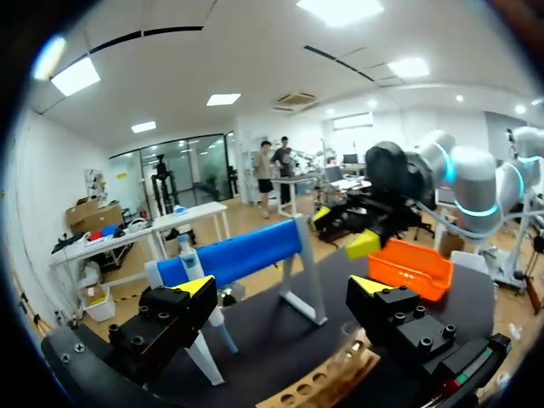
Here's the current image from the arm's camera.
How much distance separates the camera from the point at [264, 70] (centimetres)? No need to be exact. 216cm
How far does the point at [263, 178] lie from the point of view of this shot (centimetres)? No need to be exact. 355cm
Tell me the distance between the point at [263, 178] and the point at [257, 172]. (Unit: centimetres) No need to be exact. 18cm
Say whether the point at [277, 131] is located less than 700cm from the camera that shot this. Yes
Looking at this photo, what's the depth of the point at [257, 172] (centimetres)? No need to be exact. 356cm
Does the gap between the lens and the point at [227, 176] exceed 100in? Yes
